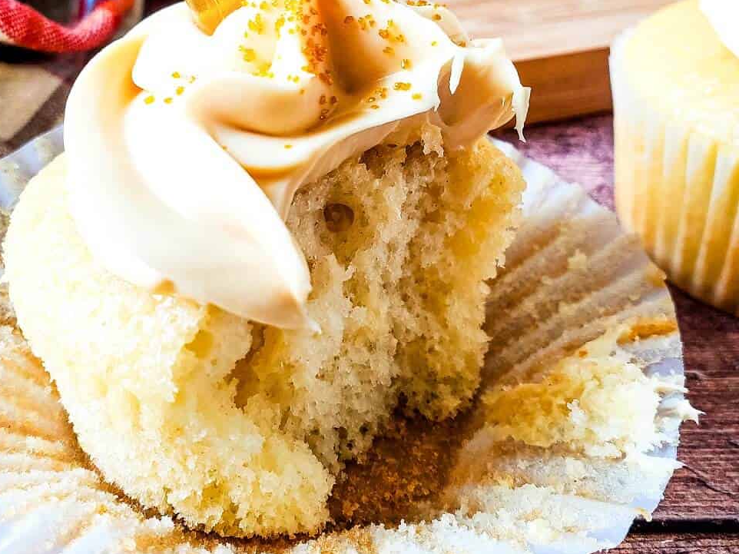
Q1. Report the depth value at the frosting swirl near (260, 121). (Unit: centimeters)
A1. 20.0 cm.

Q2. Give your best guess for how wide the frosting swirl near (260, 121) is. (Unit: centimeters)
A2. 5.7 cm.

